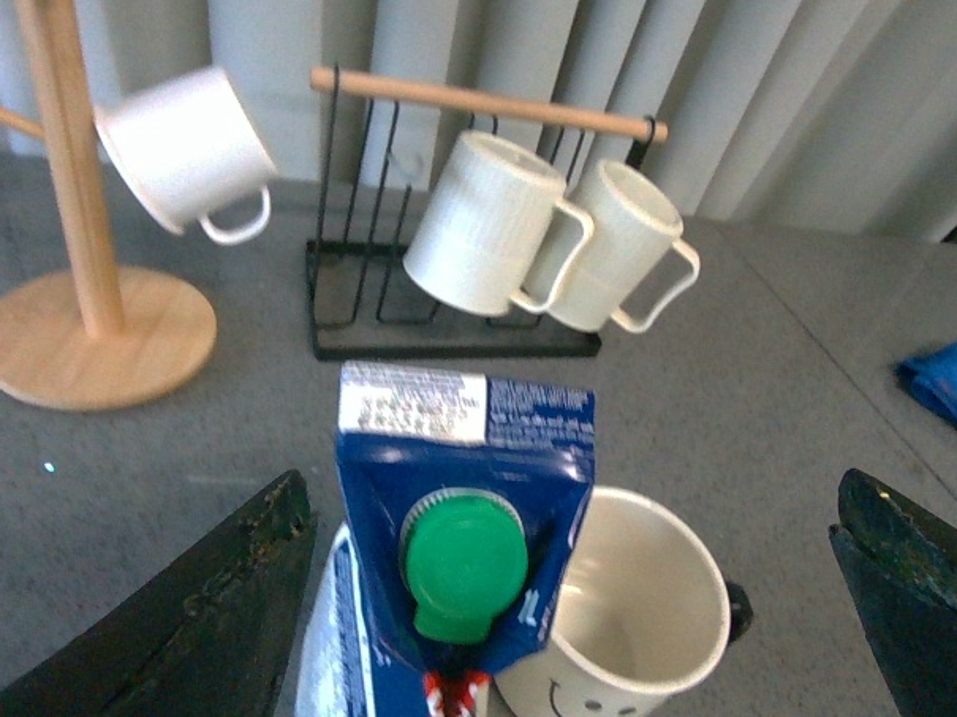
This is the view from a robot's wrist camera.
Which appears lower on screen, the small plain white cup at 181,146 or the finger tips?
the finger tips
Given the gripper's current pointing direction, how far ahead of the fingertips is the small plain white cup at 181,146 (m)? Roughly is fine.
0.25
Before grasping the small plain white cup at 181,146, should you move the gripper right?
no
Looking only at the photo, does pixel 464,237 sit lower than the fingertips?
no
